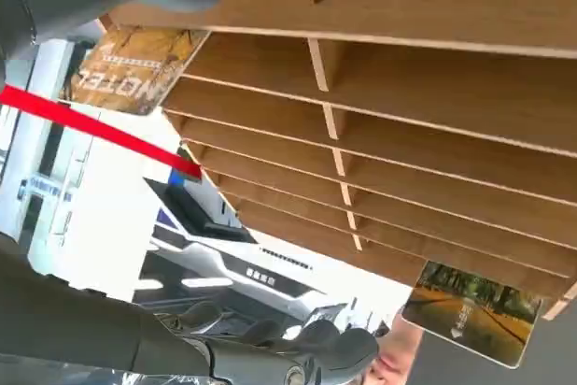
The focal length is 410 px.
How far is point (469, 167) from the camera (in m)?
0.146
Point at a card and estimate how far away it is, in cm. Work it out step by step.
Position in the image: (475, 312)
Edges: (458, 344), (484, 278)
Size in the image = sqrt((484 - 458)**2 + (344 - 278)**2) = 71 px
Real size ~ 3.6 cm
Distance = focal length * real size / size in the image = 410 * 3.6 / 71 = 20.8 cm
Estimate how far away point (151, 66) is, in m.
0.147
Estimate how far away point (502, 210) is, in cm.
15.9
